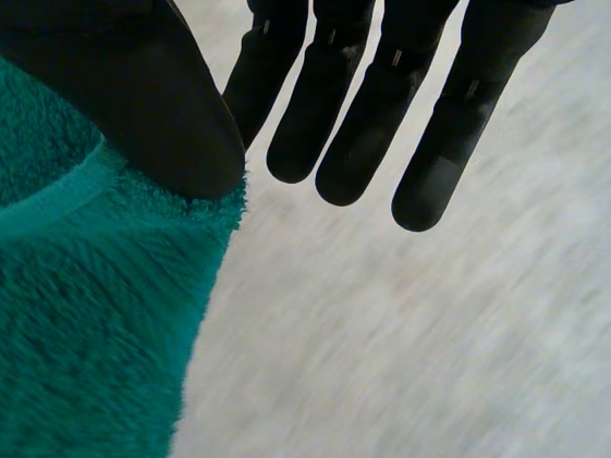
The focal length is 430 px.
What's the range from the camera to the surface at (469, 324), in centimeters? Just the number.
60.0
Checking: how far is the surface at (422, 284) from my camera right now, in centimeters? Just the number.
59.4
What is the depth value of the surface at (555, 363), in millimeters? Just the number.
622
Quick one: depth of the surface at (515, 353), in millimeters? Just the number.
610
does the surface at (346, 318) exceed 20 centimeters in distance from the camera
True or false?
true
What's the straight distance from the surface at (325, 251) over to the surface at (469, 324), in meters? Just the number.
0.226
